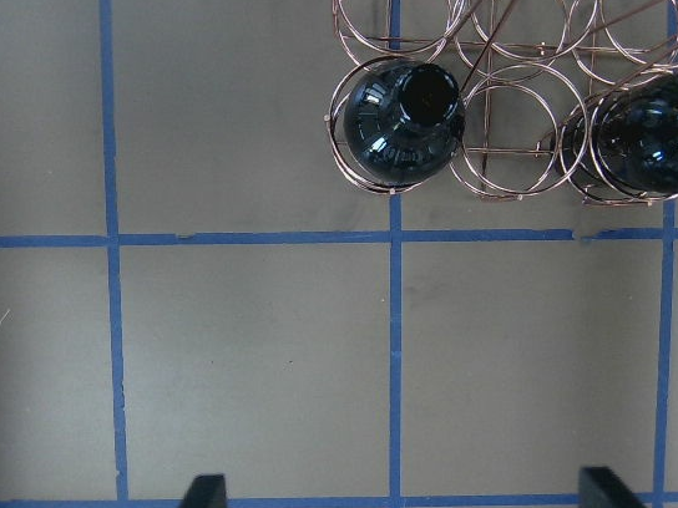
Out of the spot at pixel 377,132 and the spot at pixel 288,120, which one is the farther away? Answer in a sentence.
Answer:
Of the spot at pixel 377,132 and the spot at pixel 288,120, the one with the larger depth is the spot at pixel 288,120.
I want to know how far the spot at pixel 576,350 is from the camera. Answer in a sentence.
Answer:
The camera is separated from the spot at pixel 576,350 by 500 mm.
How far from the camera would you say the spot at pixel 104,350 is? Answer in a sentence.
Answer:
In this image, the depth of the spot at pixel 104,350 is roughly 511 mm.
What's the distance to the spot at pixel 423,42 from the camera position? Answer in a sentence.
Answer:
Relative to the camera, the spot at pixel 423,42 sits at a depth of 487 mm.
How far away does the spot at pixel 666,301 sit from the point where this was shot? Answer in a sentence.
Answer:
Seen from the camera, the spot at pixel 666,301 lies at a depth of 495 mm.
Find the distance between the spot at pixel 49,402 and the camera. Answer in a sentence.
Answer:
The z-distance from the camera to the spot at pixel 49,402 is 516 mm.
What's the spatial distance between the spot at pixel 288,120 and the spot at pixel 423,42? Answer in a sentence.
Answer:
As the crow flies, the spot at pixel 288,120 to the spot at pixel 423,42 is 131 mm.
